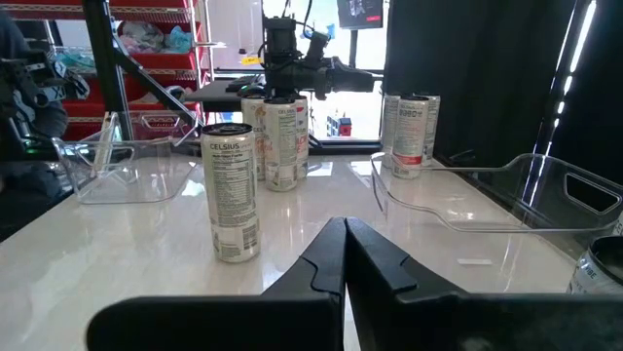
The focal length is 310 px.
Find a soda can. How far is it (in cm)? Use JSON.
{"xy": [254, 111], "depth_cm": 54.3}
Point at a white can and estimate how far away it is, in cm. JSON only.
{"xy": [279, 121], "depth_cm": 51.9}
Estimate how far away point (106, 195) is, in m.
0.497
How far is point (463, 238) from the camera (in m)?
0.427
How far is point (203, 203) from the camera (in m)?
0.496
